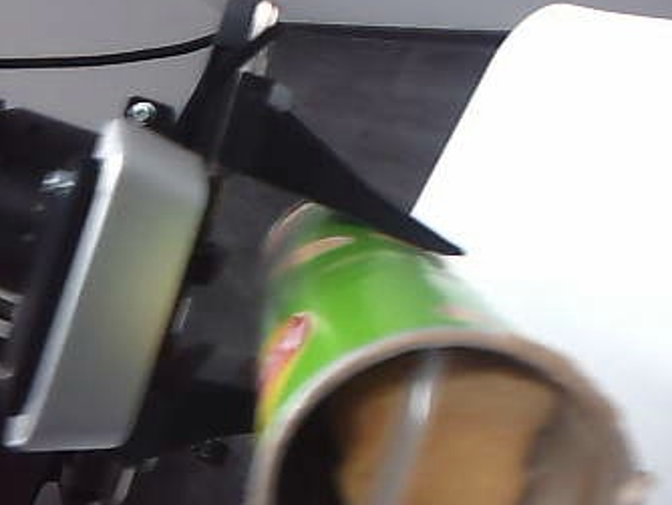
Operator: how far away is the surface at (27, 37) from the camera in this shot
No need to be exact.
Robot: 254 cm.
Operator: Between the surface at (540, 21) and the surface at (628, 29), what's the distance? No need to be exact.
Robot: 10 cm.
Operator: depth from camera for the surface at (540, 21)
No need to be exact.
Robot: 67 cm.
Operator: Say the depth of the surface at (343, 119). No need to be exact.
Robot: 216 cm.
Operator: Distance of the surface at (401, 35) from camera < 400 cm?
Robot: Yes.
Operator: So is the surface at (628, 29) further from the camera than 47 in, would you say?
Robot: No.
